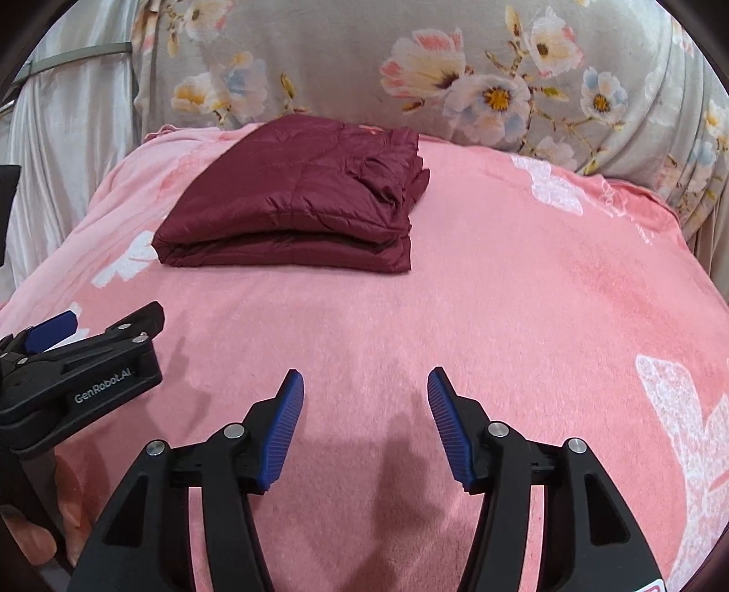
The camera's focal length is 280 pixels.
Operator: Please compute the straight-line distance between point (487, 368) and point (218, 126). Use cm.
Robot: 80.7 cm
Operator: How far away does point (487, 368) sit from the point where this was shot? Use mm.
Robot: 158 mm
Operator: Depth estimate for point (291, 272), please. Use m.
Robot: 0.228 m
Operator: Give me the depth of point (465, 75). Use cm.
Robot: 41.6 cm
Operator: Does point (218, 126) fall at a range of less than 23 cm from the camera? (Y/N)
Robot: N
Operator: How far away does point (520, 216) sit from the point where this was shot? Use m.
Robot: 0.329 m
